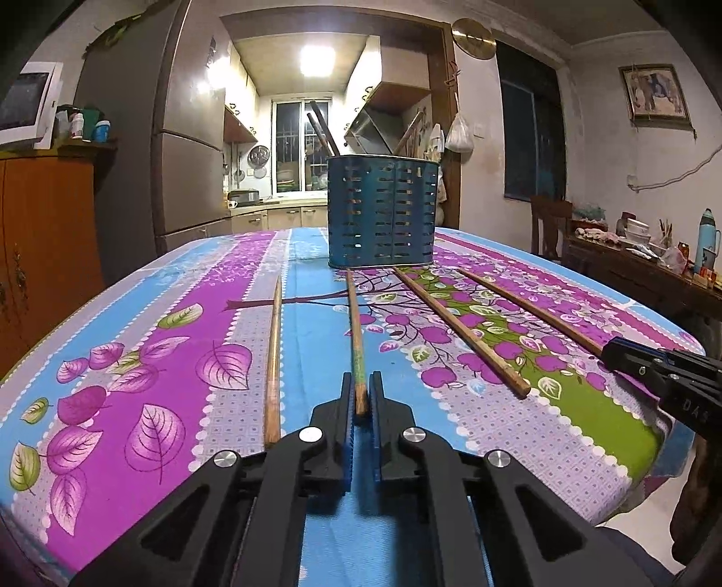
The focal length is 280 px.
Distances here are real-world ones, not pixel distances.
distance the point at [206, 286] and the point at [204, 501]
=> 11.0 inches
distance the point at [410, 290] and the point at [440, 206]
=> 59.2 inches
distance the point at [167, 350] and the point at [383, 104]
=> 94.6 inches
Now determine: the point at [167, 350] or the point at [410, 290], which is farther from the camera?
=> the point at [410, 290]
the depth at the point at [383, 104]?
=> 72.0 inches
